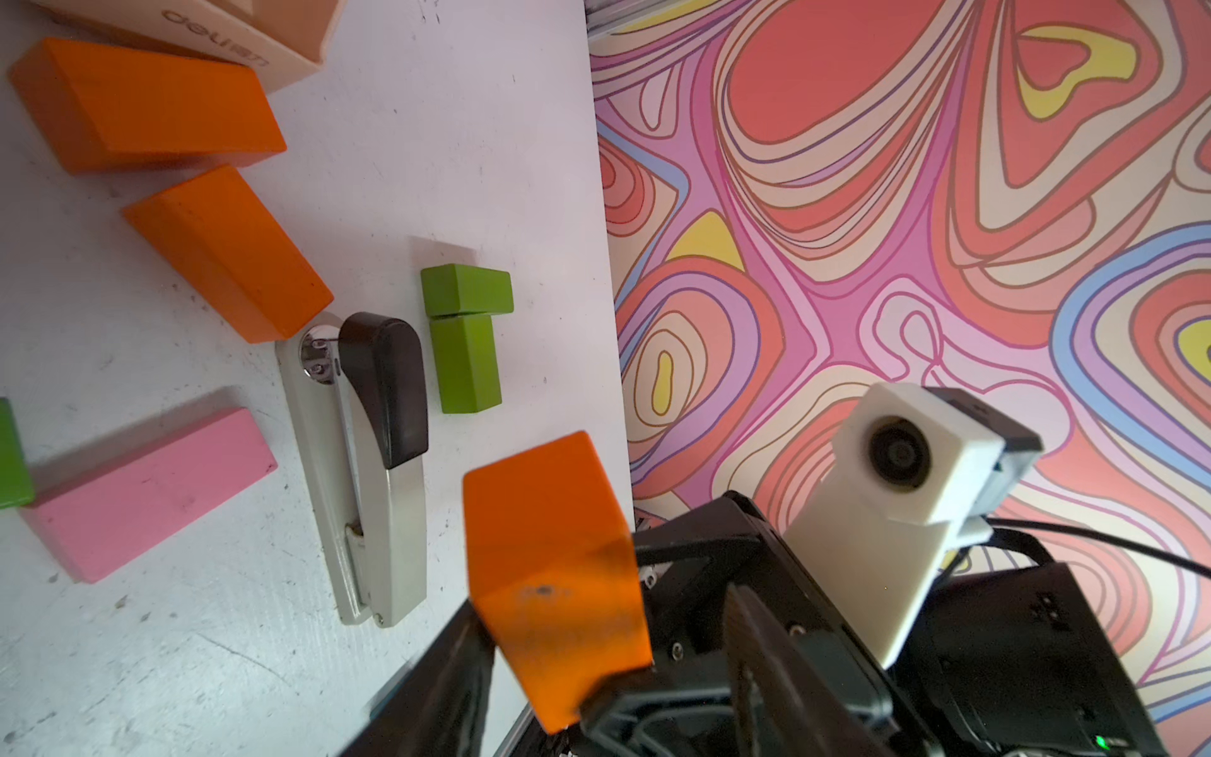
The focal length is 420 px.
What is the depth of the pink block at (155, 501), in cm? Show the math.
Real span ≈ 2.9 cm
Edge pixels: (132, 455), (172, 534)
Apparent span = √((172 - 132)² + (534 - 455)²) = 89 px
Distance from the camera = focal length · real span / apparent span = 420 · 2.9 / 89 = 13.7 cm
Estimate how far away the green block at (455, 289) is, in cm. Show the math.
Real span ≈ 6.3 cm
Edge pixels: (423, 291), (511, 287)
Apparent span = √((511 - 423)² + (291 - 287)²) = 88 px
Distance from the camera = focal length · real span / apparent span = 420 · 6.3 / 88 = 30.1 cm
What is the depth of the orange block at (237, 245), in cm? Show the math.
Real span ≈ 3.9 cm
Edge pixels: (193, 285), (272, 216)
Apparent span = √((272 - 193)² + (285 - 216)²) = 105 px
Distance from the camera = focal length · real span / apparent span = 420 · 3.9 / 105 = 15.6 cm
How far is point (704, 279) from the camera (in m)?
0.613
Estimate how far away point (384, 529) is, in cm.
20.2
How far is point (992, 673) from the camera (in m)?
0.165
